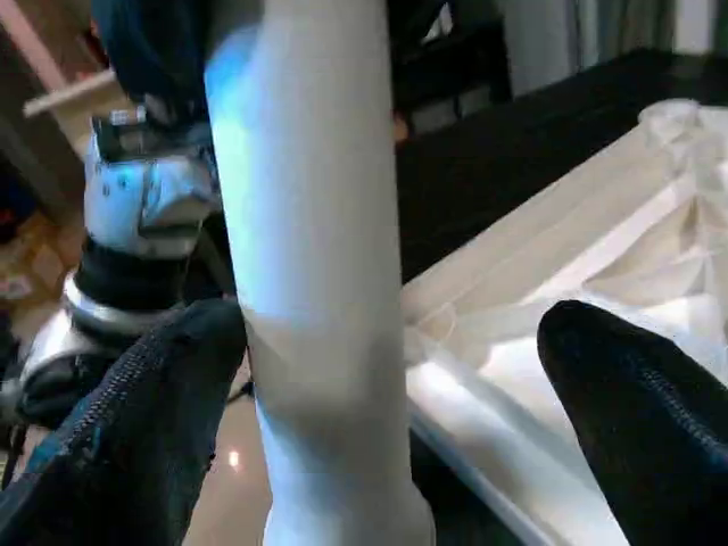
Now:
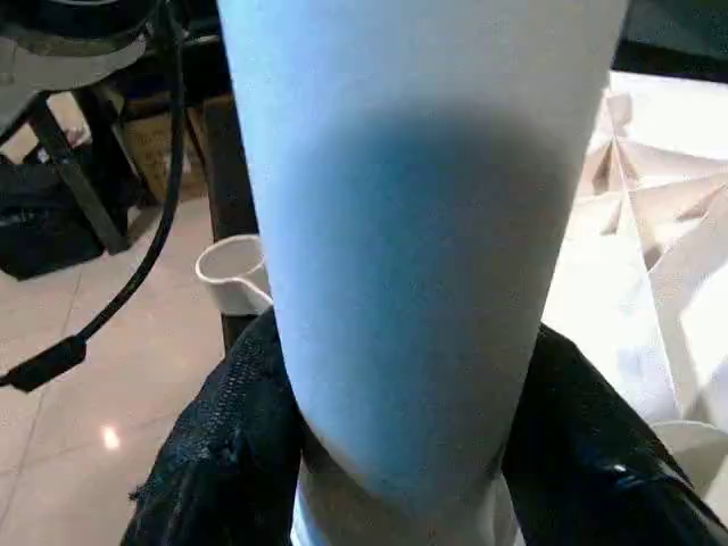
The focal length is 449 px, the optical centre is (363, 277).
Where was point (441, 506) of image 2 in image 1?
out of view
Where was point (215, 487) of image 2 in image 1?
on the gripper
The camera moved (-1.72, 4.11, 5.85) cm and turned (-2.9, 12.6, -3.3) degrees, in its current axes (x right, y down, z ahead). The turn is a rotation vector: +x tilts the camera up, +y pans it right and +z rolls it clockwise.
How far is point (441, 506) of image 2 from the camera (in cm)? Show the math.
Match in image 1: out of view, so can't triangulate
Depth by eye ≈ 7.9 cm
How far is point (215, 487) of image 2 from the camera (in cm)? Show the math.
Match in image 1: it moves with the camera, so can't triangulate
Depth by eye ≈ 6.0 cm
